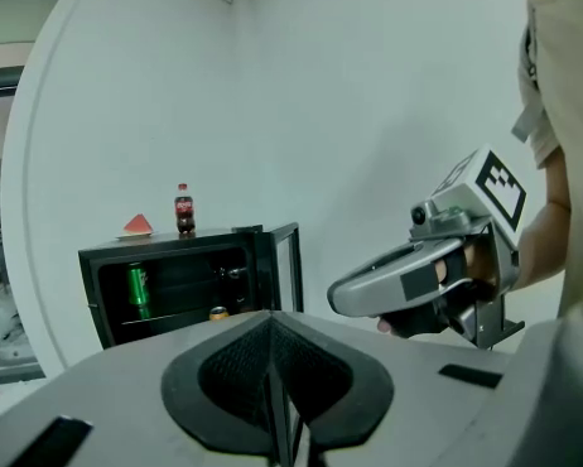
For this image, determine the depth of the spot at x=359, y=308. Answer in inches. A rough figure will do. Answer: About 6 in.
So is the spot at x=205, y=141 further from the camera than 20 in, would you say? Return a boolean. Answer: True
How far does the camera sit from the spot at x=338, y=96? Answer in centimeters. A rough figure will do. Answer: About 58 cm.
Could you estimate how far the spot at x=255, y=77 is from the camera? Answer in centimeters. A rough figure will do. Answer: About 79 cm.
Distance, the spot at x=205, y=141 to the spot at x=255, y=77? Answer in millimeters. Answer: About 465 mm.
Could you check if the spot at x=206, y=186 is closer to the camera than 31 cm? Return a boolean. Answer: False
